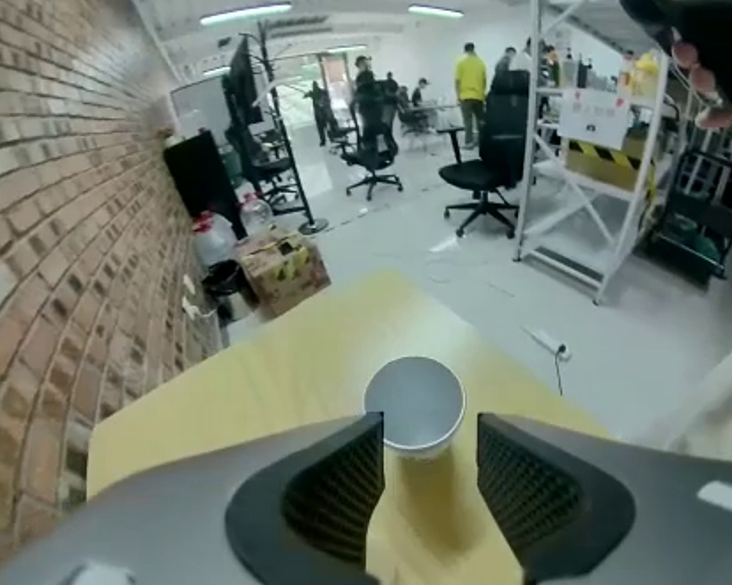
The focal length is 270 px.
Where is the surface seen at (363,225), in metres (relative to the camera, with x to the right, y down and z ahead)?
(-0.032, -0.581, 2.290)

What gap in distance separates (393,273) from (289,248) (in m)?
1.259

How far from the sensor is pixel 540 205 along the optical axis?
200.7cm

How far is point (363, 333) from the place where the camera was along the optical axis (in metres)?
0.370

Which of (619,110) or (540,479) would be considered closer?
(540,479)

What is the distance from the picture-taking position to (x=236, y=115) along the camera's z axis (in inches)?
85.89

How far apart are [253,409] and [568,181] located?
1520 mm

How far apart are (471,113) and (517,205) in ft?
8.056

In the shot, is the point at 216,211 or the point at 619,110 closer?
the point at 619,110

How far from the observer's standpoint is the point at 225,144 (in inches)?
114.02

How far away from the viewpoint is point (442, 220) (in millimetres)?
2099

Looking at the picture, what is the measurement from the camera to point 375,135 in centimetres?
234.9

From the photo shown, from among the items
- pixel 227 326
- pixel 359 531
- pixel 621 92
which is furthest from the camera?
pixel 227 326

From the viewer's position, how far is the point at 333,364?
342mm

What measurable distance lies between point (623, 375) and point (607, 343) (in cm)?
18.6

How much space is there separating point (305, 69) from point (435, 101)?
2207 mm

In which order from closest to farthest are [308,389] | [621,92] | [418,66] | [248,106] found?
[308,389] < [621,92] < [248,106] < [418,66]

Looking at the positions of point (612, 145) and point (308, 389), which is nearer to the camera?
point (308, 389)

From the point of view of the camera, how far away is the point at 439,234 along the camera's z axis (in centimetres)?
194.3

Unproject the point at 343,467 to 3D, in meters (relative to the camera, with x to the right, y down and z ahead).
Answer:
(-0.010, 0.063, 0.088)

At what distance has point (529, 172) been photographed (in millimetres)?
1144

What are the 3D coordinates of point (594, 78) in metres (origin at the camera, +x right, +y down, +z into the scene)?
(1.102, -1.128, 0.807)

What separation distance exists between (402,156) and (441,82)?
1692 millimetres
